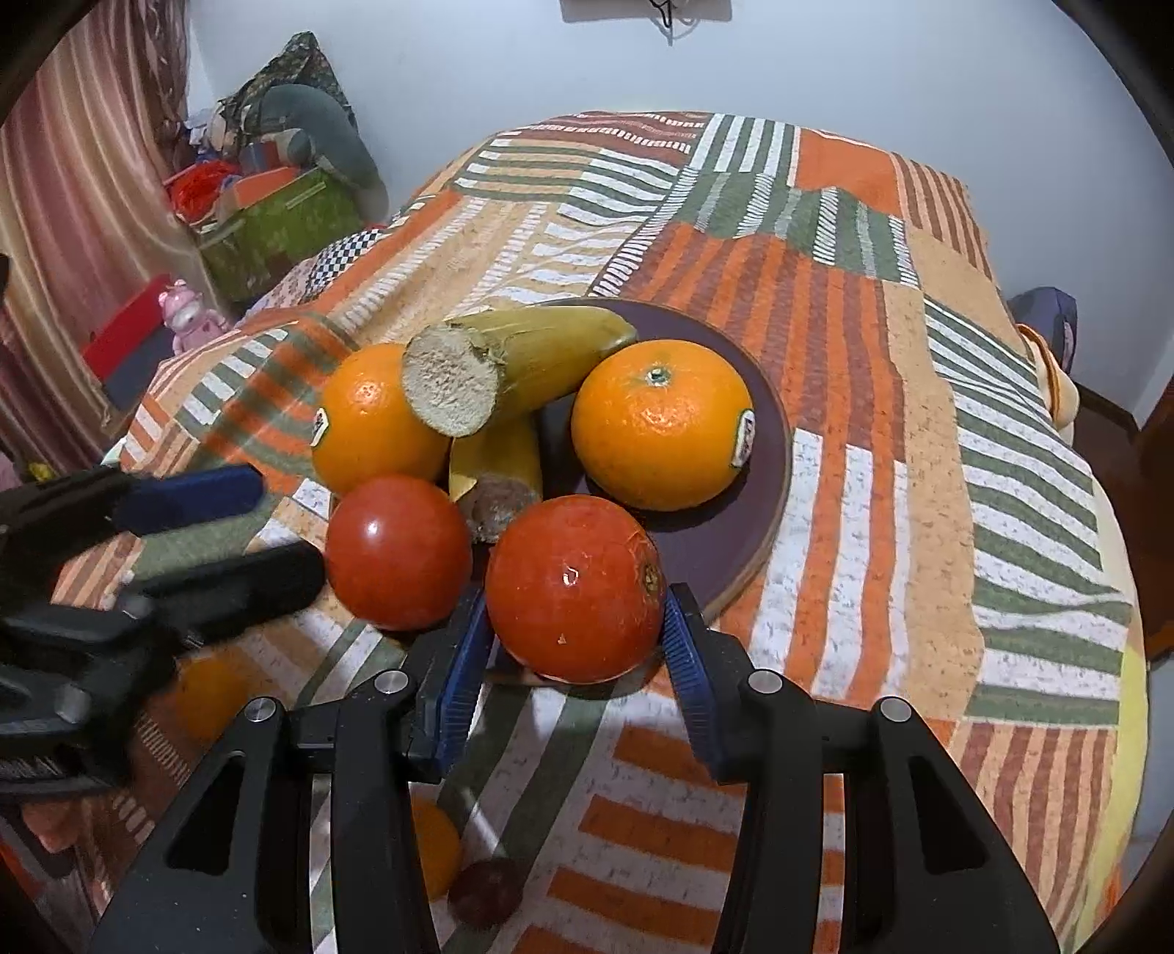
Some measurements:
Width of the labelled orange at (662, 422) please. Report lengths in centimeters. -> 6.1 centimeters
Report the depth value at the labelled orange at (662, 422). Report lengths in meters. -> 0.136 meters
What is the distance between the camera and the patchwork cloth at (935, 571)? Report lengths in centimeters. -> 12.7 centimeters
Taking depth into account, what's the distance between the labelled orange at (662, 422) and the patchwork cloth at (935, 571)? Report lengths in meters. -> 0.120 meters
